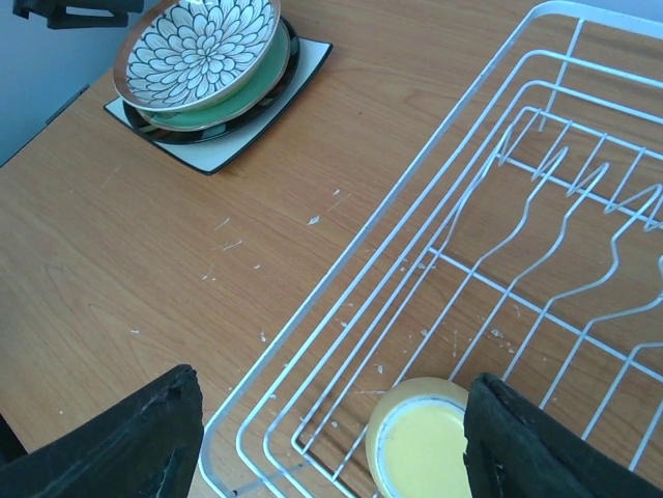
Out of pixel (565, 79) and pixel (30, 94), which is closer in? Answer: pixel (565, 79)
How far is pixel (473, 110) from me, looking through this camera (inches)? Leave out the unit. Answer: 16.5
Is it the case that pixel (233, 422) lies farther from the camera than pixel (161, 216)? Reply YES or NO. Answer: NO
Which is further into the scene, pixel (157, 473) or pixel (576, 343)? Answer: pixel (576, 343)
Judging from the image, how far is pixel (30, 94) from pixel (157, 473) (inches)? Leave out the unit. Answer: 27.8
